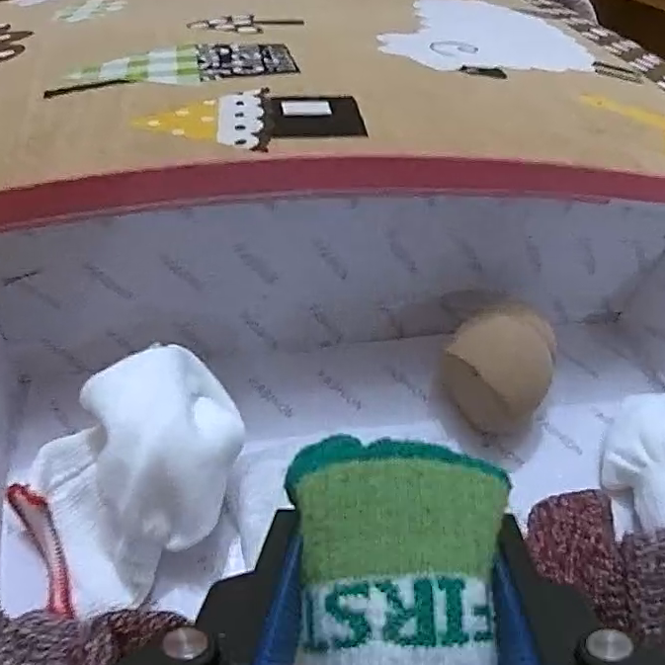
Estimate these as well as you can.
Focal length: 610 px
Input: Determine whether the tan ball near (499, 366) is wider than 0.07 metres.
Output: No.
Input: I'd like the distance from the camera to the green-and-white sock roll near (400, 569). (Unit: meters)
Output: In this image, the depth of the green-and-white sock roll near (400, 569) is roughly 0.096 metres.
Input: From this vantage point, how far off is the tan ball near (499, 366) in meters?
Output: The distance between the lens and the tan ball near (499, 366) is 0.205 metres.
